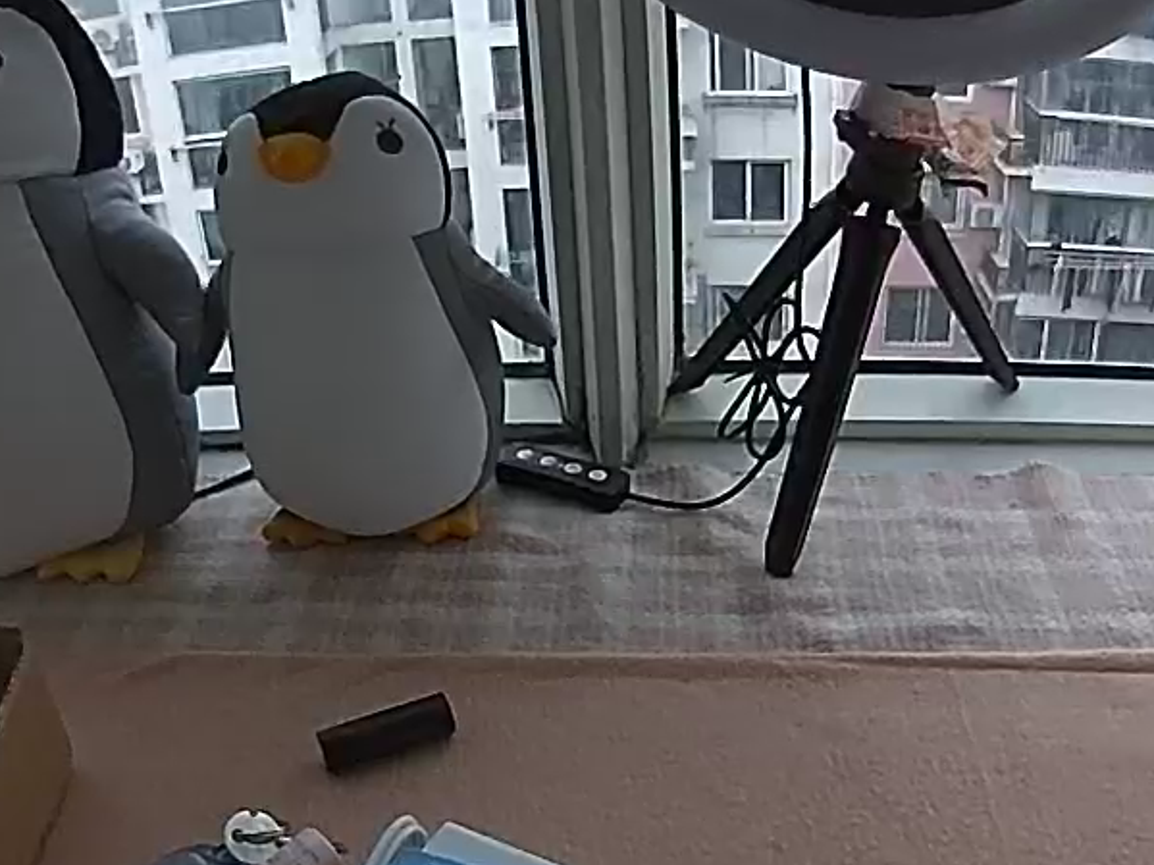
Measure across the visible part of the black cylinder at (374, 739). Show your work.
Actual span ~ 5.2 cm
Endpoints: (322, 756), (453, 714)
Apparent span = sqrt((453 - 322)**2 + (756 - 714)**2) = 138 px
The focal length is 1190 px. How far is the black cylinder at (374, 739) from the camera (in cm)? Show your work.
Depth = focal length * actual span / apparent span = 1190 * 5.2 / 138 = 44.8 cm
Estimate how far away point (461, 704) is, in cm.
46.7
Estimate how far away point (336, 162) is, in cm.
46.9
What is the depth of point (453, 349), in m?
0.520
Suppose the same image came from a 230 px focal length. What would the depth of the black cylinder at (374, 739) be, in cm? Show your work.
Depth = focal length * actual span / apparent span = 230 * 5.2 / 138 = 8.7 cm
